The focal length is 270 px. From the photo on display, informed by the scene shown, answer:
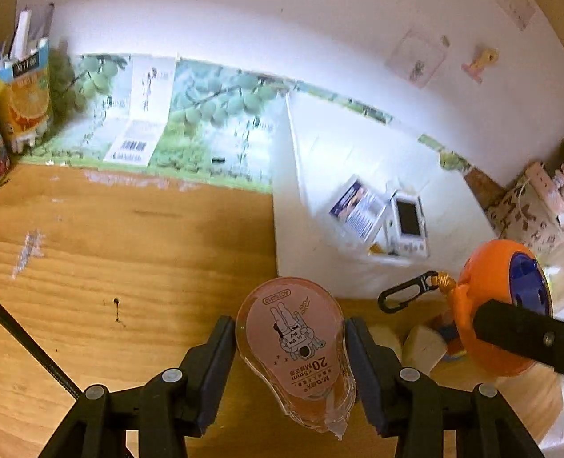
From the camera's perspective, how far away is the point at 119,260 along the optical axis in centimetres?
20.3

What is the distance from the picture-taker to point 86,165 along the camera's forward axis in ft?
0.813

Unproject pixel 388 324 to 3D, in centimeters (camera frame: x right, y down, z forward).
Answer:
(11.1, 9.8, 25.6)

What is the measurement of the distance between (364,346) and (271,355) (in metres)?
0.038

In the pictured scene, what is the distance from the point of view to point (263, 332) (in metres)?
0.104

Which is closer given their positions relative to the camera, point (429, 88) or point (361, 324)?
point (361, 324)

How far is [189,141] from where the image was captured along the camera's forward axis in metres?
0.324

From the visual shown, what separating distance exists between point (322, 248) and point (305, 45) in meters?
0.252

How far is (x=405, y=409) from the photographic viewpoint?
0.058 metres

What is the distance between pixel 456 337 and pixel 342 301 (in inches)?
5.48

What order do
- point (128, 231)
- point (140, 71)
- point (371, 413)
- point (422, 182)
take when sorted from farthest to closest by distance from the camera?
point (422, 182), point (140, 71), point (128, 231), point (371, 413)

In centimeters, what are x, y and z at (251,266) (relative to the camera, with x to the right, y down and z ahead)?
(-2.8, 3.4, 24.6)

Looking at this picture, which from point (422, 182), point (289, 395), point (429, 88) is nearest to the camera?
point (289, 395)

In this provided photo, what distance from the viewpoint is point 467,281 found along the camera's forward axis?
10.4cm

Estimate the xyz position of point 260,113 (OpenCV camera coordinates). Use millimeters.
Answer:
(-29, -156, 342)

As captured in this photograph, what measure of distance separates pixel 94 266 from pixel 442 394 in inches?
9.72

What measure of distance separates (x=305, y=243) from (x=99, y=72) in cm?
33.9

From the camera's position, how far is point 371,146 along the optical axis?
385mm

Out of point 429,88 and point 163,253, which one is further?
point 429,88

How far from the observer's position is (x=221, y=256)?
0.241 m

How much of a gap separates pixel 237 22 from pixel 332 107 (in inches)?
6.52

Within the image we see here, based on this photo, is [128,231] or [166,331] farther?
[128,231]

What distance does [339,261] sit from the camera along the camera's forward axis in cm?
18.7
